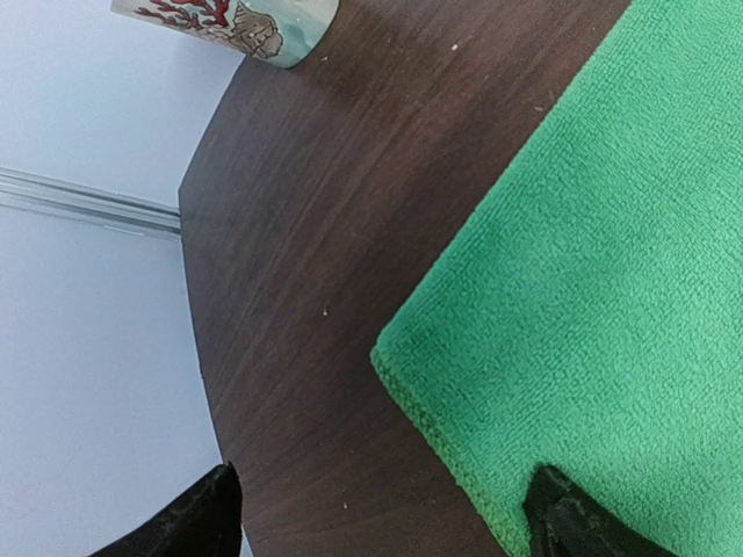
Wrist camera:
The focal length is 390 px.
Seen from the wrist camera, the green towel at pixel x=569, y=339 sits off the gripper axis vertically, at 39mm up.
Along where the gripper points, the separation between its tips and the green towel at pixel x=569, y=339 is 14mm.
Horizontally, the green towel at pixel x=569, y=339 is offset from the gripper to the right.
